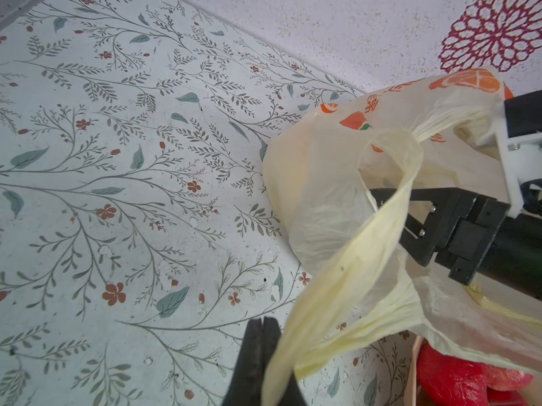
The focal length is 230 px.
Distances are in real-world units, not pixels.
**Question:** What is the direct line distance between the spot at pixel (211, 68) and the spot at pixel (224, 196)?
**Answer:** 210 millimetres

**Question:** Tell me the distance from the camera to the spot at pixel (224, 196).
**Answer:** 275 millimetres

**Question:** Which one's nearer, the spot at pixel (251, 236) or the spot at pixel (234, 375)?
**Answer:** the spot at pixel (234, 375)

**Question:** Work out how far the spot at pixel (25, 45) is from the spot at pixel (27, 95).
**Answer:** 77 millimetres

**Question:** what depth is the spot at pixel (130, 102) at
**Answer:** 281 millimetres

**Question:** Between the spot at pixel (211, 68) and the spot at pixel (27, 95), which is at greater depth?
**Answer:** the spot at pixel (211, 68)

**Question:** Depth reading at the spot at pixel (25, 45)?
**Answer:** 263 millimetres

